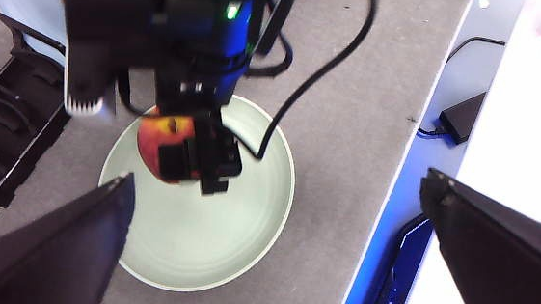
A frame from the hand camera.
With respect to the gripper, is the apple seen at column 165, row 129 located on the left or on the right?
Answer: Left.
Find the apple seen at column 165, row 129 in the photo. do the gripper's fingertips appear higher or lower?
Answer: Lower.
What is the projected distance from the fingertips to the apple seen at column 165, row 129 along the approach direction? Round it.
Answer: 20cm.
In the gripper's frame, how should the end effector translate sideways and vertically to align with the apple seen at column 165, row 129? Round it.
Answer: Left: 9cm and down: 7cm.
